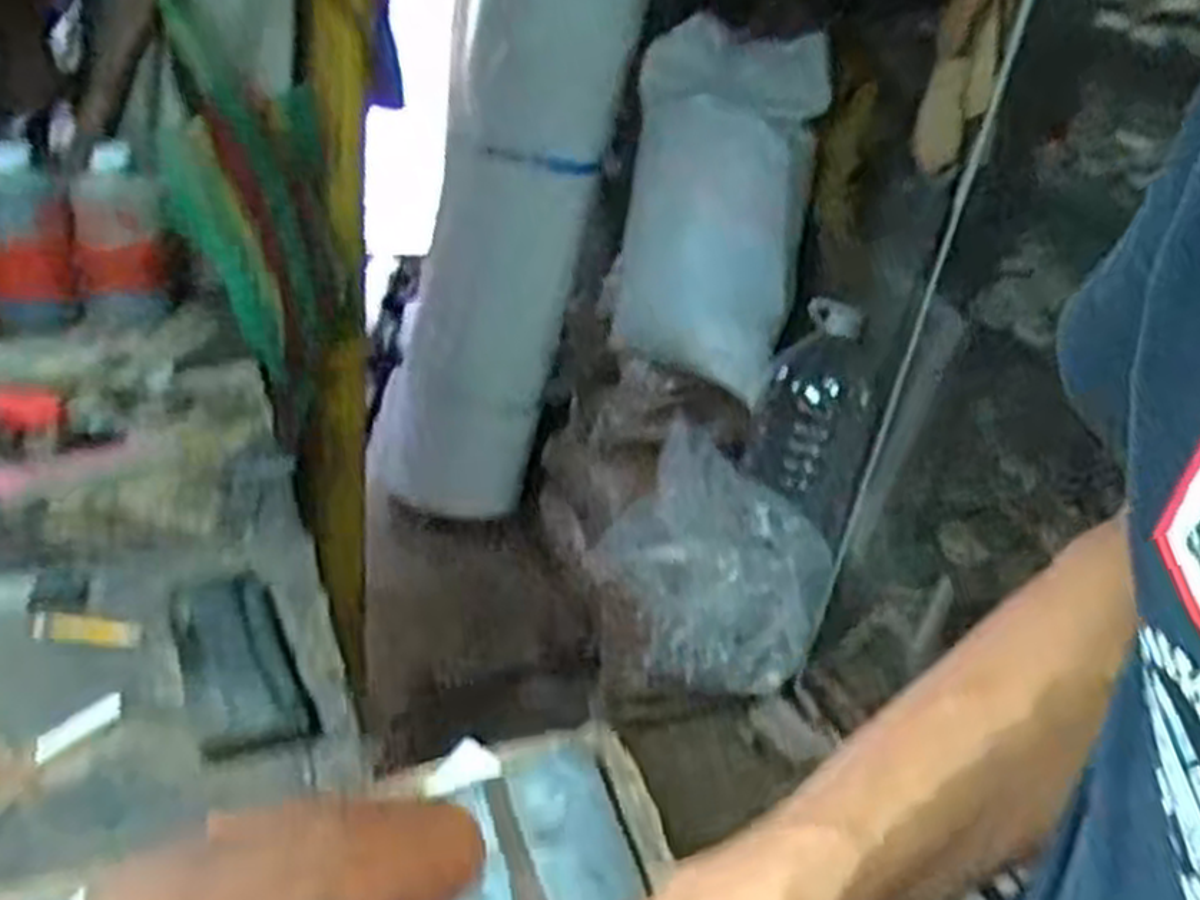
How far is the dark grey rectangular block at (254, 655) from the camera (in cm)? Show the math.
Edge pixels: (217, 578), (259, 750)
True size ≈ 9.8 cm
Size in the image = √((259 − 217)² + (750 − 578)²) = 177 px
Focal length ≈ 1140 px
Distance from the camera = focal length × true size / size in the image = 1140 × 9.8 / 177 = 63.1 cm
